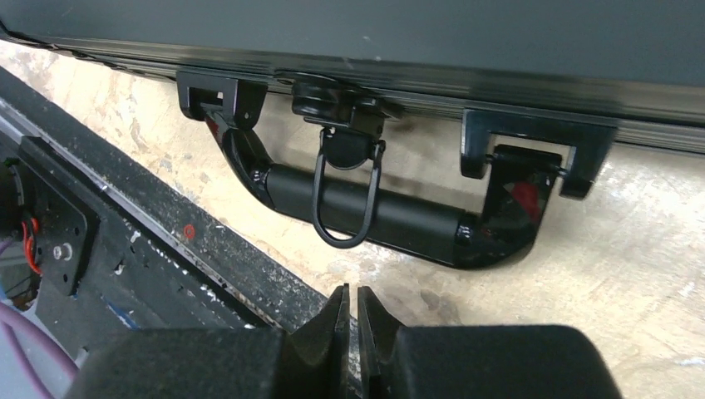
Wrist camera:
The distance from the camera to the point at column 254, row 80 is 130 mm.
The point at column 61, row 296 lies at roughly 284 mm from the camera.
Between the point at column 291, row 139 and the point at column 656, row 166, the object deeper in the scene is the point at column 291, row 139.
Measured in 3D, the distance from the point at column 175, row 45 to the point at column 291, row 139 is 97 mm.
